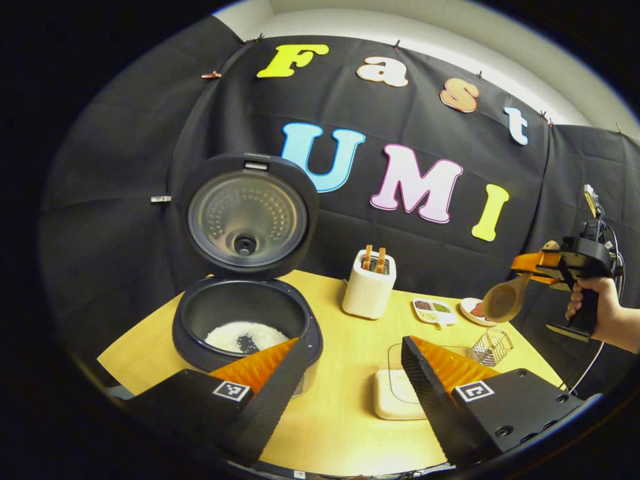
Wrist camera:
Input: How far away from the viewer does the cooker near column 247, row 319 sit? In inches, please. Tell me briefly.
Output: Approximately 15.9 in.
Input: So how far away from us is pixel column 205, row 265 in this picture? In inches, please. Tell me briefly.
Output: It's 14.5 in away.
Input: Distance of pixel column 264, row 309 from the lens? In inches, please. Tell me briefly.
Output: Estimated at 16.0 in.
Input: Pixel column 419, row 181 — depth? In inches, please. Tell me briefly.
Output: 29.4 in from the camera.
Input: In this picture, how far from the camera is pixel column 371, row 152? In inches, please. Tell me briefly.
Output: Roughly 29.2 in.
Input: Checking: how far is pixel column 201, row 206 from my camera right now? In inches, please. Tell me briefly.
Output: Estimated at 12.2 in.
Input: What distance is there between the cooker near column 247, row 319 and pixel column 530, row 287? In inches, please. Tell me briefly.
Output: Somewhere around 42.8 in.
